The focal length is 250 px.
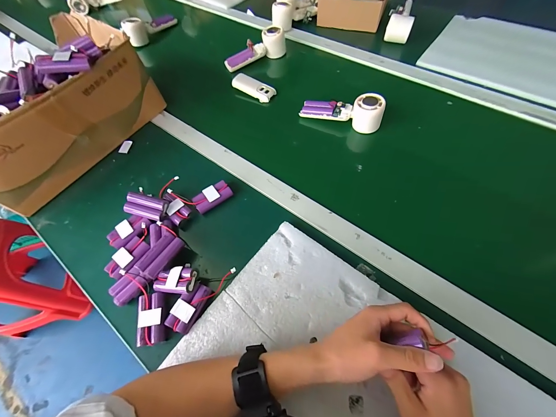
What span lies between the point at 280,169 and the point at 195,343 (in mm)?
467

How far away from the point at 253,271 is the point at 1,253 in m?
0.973

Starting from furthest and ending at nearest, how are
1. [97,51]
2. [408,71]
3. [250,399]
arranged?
[408,71] → [97,51] → [250,399]

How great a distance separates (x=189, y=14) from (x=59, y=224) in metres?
1.020

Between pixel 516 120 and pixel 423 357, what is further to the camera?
pixel 516 120

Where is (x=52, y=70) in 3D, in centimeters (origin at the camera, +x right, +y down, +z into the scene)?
(-34.0, -20.8, 37.4)

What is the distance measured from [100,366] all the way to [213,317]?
1035 mm

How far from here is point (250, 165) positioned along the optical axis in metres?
0.482

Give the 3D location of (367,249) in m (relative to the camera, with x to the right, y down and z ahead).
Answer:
(0.138, 0.063, 0.380)

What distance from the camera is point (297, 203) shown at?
43.1 centimetres

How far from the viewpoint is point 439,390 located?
0.770ft

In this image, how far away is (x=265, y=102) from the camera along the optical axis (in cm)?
56.9

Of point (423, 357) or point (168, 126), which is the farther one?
point (168, 126)

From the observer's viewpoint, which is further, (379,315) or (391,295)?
(391,295)

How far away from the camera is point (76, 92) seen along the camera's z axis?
1.322 feet

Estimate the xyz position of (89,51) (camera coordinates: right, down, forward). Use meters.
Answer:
(-0.305, -0.254, 0.403)

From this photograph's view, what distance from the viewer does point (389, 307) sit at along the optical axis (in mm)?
268

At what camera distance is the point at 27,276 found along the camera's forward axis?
1162 mm

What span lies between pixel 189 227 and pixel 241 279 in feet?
0.467

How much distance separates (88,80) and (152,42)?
444 mm

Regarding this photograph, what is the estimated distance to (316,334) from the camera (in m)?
0.321

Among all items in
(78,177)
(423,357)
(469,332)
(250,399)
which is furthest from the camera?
(78,177)

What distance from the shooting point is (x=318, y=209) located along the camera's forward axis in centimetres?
42.3
